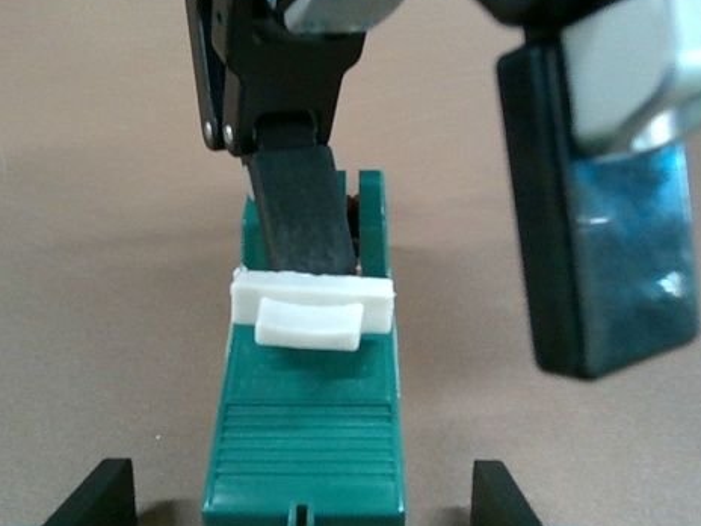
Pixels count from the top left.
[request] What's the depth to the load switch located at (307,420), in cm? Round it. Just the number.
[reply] 14
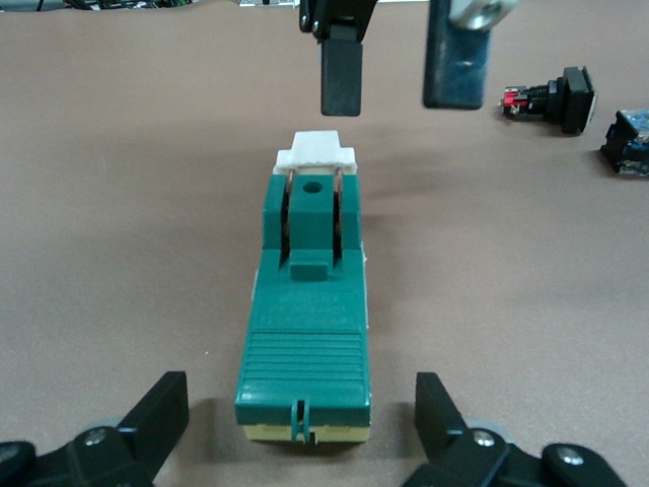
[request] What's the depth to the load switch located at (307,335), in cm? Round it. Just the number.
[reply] 14
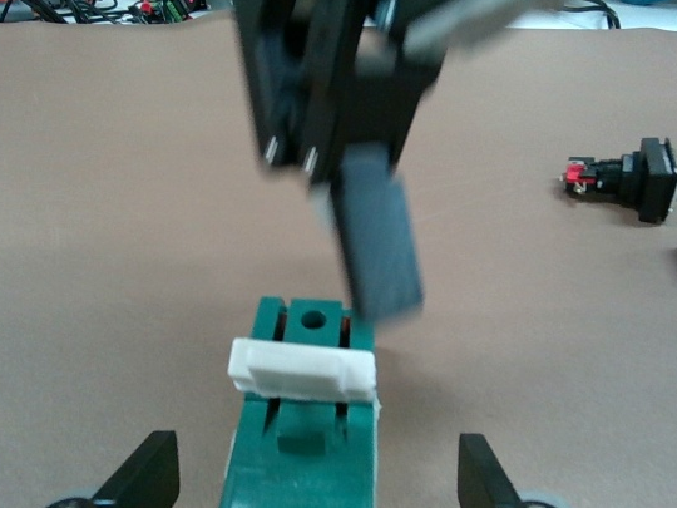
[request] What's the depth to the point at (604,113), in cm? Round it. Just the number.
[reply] 42
